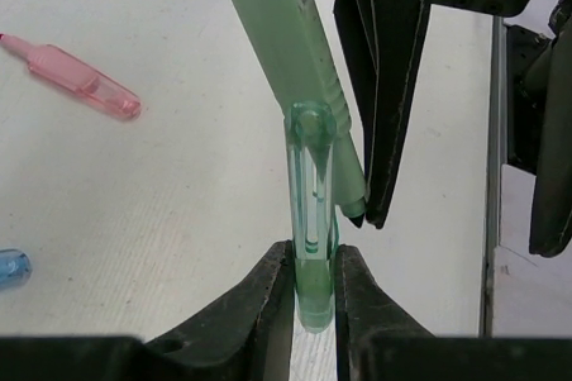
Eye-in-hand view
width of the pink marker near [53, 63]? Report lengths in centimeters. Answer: About 2.6 centimeters across.
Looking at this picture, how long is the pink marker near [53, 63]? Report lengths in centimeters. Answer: About 11.8 centimeters, I think.
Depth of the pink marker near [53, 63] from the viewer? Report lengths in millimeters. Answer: 369 millimeters.
